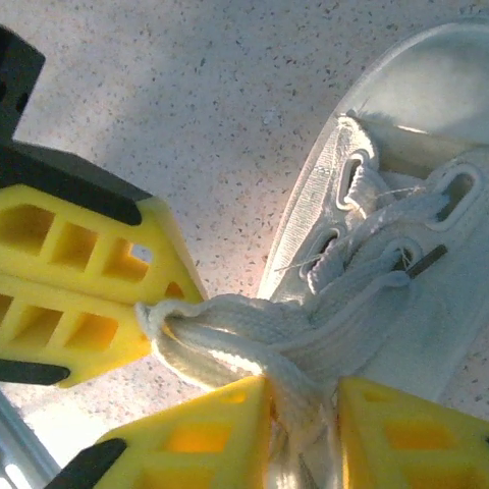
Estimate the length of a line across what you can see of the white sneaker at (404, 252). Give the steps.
Actual size ≈ 9.1 cm
Edges: (308, 159), (481, 326)
Size in the image = √((481 − 308)² + (326 − 159)²) = 240 px
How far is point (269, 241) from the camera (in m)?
0.219
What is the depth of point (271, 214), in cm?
21.9
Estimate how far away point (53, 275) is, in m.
0.090
